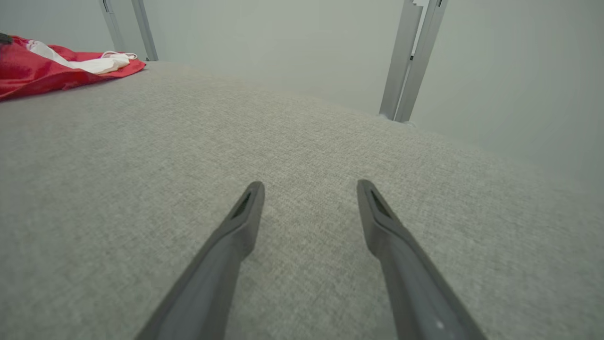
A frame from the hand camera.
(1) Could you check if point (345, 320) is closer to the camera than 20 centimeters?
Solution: Yes.
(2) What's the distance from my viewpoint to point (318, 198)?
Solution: Approximately 12.5 centimeters.
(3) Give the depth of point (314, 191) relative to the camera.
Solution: I'd estimate 12.9 centimeters.
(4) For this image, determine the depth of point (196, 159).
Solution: Estimated at 15.2 centimeters.
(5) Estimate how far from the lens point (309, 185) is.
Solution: Around 13.3 centimeters.
